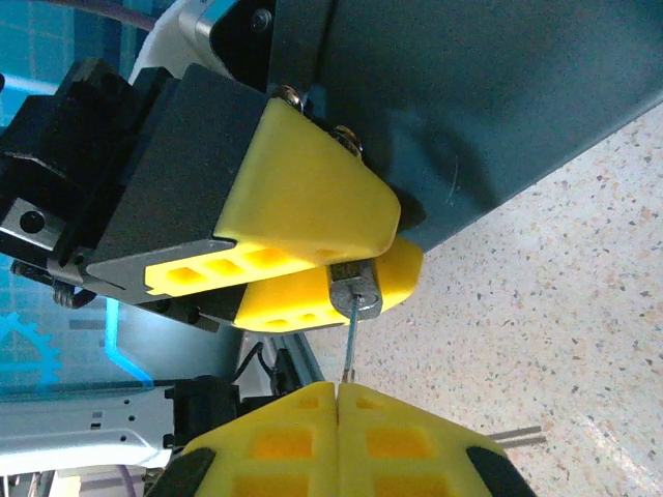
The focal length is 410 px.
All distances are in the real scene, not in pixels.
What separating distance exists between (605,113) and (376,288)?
59 mm

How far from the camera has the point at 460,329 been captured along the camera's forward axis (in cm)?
25.6

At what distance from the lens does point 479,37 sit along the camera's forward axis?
0.218 ft

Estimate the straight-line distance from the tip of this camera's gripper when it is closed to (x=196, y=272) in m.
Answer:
0.05

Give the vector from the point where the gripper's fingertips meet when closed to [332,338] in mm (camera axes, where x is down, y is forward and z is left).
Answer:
(55, 333, 2)

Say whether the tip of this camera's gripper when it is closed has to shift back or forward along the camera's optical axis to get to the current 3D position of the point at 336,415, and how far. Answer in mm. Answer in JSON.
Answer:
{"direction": "back", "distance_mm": 20}

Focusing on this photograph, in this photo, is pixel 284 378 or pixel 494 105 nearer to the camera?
pixel 494 105

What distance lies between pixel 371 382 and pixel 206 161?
0.972ft

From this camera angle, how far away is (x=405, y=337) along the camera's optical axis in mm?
309

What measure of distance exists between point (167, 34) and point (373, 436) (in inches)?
5.72

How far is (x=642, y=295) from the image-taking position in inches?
6.41

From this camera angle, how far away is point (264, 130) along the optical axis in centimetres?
8.8

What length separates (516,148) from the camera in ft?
0.25

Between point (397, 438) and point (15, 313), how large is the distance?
29.85 inches

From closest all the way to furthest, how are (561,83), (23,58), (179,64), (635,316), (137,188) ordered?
(561,83) < (137,188) < (179,64) < (635,316) < (23,58)

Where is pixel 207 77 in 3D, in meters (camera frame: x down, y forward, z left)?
(-0.044, 0.100, 0.031)

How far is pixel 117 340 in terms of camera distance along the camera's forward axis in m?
0.71

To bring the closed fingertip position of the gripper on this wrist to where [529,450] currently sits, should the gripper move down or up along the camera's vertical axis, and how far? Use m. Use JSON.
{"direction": "down", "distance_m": 0.066}

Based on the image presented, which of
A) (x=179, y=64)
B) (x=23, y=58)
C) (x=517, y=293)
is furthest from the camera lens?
(x=23, y=58)

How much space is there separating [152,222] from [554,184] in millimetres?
192

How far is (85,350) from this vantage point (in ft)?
2.28

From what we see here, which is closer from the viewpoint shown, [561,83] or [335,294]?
[561,83]

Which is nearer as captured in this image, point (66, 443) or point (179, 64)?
point (179, 64)

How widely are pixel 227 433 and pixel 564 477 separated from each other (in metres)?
0.19

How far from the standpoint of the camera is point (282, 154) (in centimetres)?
8.8

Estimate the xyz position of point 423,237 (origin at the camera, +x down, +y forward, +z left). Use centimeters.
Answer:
(-0.4, 11.8, -2.6)

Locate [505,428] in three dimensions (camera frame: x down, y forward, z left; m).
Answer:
(0.095, 0.218, -0.093)
